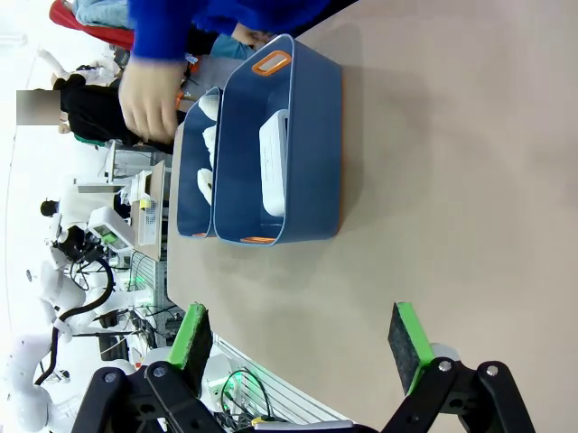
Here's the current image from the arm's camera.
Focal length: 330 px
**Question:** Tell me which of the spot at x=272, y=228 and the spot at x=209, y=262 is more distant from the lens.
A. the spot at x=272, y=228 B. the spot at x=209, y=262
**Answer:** B

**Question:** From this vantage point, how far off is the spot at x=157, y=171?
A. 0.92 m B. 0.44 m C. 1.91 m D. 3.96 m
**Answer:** C

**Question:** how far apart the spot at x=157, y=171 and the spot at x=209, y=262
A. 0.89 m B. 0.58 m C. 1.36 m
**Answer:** C

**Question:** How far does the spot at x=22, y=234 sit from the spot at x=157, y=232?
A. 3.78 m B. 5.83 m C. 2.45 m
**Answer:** A

